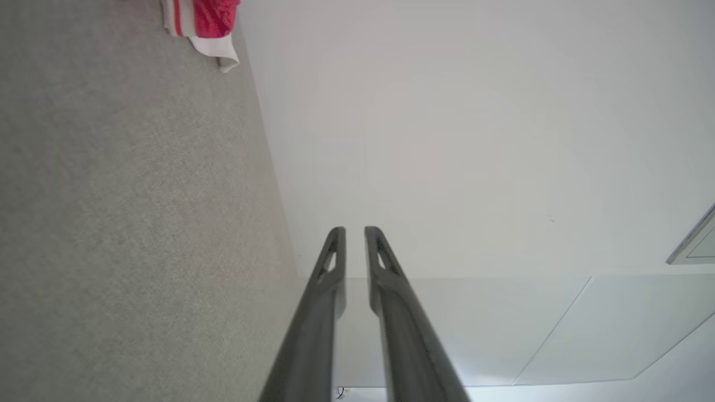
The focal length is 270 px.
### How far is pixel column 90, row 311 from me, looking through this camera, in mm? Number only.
140

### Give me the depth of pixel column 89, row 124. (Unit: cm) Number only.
14

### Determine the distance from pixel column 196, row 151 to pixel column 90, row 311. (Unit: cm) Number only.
14

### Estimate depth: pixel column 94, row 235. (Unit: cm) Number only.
14

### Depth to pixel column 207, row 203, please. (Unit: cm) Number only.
25

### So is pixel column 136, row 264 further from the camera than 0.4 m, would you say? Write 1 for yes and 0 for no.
0

